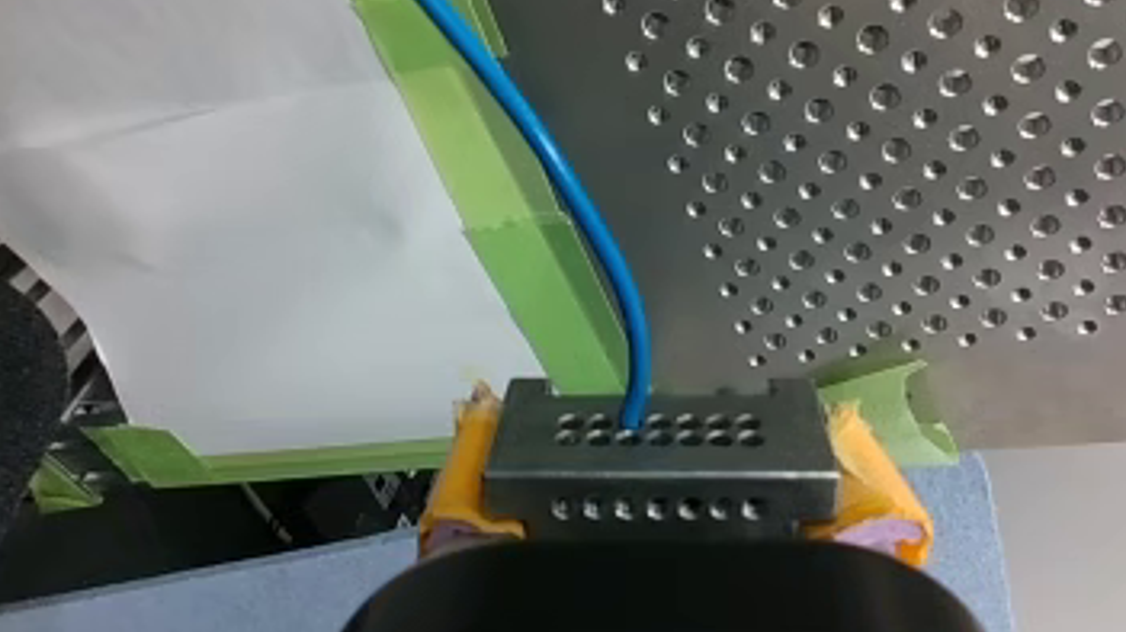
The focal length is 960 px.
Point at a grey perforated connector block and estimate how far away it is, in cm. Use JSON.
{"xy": [720, 476], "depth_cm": 10.5}
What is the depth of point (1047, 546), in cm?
45.4
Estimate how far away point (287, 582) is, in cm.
49.2
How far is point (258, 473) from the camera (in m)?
0.535
